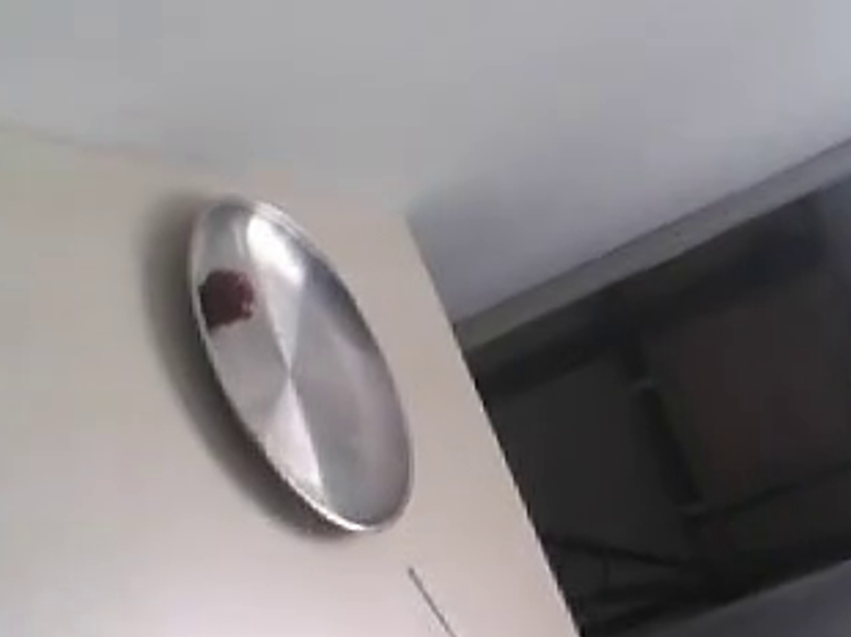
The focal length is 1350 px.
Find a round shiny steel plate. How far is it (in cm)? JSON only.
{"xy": [308, 402], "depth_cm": 76.1}
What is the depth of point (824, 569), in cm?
244.1
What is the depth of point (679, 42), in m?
0.907
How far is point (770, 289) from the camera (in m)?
3.393
